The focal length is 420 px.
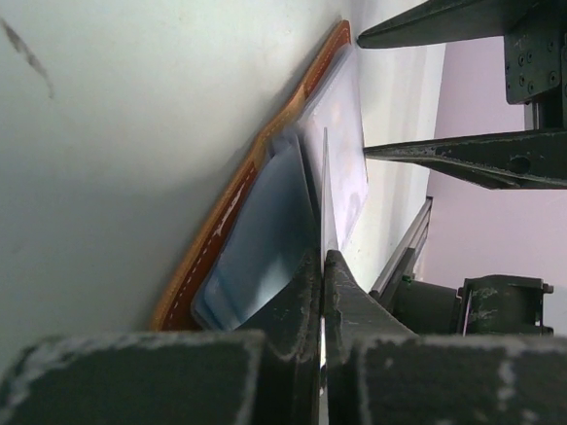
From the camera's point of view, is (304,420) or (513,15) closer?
(304,420)

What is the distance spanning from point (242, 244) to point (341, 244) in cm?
9.4

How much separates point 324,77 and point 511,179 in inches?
3.88

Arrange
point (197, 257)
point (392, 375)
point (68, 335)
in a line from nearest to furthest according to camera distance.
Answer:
point (392, 375) → point (68, 335) → point (197, 257)

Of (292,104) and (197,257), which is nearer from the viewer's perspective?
(197,257)

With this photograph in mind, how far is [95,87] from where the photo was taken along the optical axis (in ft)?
0.270

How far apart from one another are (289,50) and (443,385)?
14.0cm

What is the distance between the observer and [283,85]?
151 millimetres

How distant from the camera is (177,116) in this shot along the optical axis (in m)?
0.104

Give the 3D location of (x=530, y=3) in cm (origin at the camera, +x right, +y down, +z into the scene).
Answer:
(11.1, -9.4, 17.4)

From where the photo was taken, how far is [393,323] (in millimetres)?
81

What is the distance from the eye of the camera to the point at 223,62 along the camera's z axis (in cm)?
11.7

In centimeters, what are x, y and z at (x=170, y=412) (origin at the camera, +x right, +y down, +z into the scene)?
(-0.8, 1.4, 3.1)

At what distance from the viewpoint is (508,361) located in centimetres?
3.0

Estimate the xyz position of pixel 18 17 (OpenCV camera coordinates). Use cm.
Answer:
(-4.1, -3.0, 6.9)

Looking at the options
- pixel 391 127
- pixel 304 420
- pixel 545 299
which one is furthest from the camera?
pixel 545 299

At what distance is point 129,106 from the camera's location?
9.1 centimetres

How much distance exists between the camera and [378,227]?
346mm

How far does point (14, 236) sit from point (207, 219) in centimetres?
5.3

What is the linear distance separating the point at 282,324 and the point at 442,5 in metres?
0.164

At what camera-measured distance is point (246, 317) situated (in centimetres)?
13.2

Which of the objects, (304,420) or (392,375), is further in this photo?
(304,420)

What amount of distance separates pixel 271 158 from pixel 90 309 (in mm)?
72
